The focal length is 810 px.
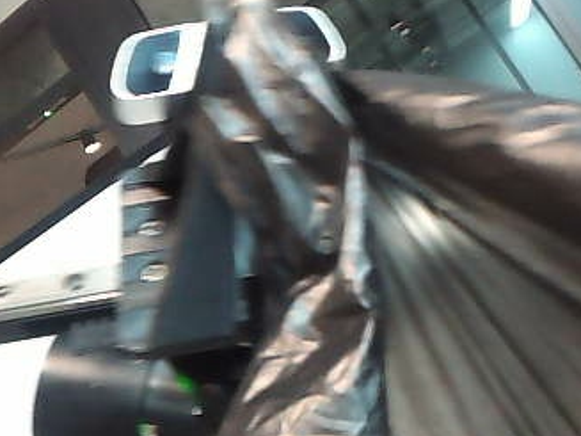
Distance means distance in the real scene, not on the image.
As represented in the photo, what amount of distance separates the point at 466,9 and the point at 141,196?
3.319 meters

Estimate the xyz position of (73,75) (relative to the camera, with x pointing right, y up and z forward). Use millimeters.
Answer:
(-794, 522, 2912)

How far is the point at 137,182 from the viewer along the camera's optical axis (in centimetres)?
21.9

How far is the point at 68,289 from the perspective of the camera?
0.717 feet

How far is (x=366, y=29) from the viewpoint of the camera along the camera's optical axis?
137.51 inches

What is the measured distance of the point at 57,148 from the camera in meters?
3.266

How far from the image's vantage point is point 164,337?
0.191 m

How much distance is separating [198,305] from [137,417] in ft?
0.353

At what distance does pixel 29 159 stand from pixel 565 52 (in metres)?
2.071

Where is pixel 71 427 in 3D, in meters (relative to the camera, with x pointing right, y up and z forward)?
(-0.078, -0.075, 0.284)

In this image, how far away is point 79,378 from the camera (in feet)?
0.939

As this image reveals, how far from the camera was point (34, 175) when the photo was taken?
129.71 inches

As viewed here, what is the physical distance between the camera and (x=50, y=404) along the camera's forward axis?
0.285m

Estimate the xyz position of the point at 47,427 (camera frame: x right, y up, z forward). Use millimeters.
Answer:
(-87, -75, 285)

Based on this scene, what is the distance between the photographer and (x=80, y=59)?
2.867 m
